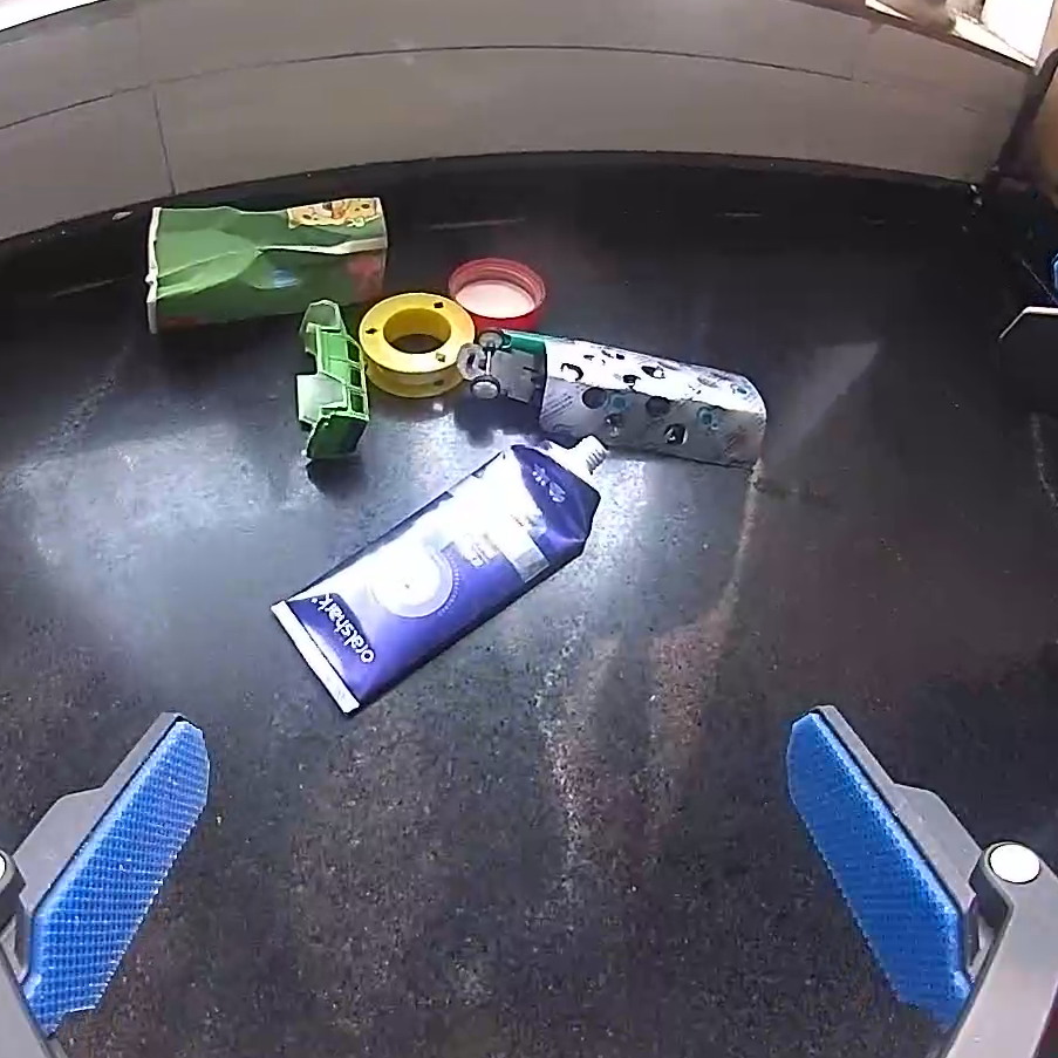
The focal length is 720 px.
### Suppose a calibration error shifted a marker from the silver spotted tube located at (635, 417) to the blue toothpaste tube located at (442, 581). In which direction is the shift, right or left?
left

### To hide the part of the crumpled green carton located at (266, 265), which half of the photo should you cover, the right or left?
left

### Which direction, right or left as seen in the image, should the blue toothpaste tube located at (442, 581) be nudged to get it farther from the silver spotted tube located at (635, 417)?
left

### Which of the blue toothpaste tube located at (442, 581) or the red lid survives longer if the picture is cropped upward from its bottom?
the red lid

